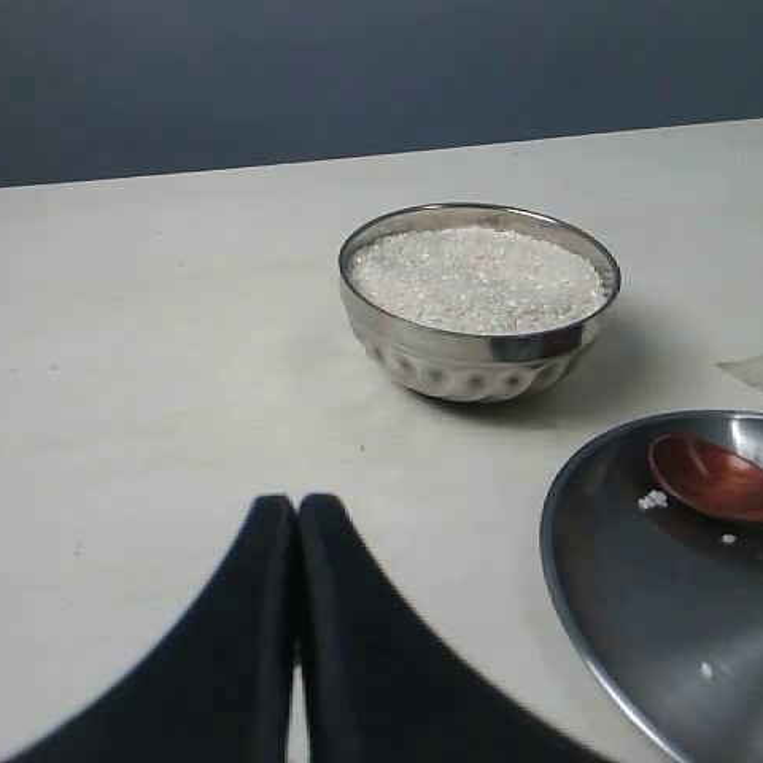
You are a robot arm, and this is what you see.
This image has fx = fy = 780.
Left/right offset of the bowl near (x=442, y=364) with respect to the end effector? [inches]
right: 2.7

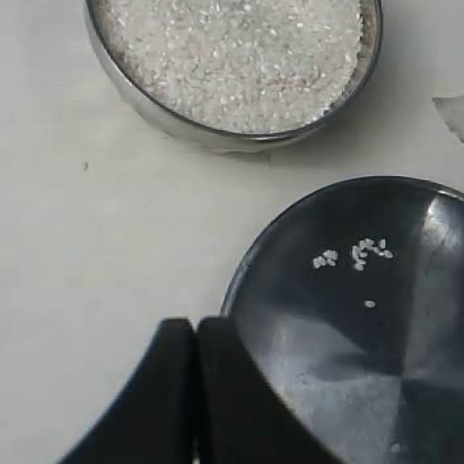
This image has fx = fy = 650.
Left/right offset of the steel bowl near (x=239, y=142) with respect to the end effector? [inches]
right: 0.8

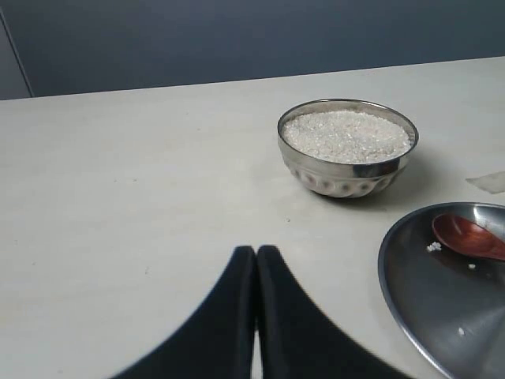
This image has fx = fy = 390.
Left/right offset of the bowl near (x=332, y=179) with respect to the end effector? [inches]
right: 2.8

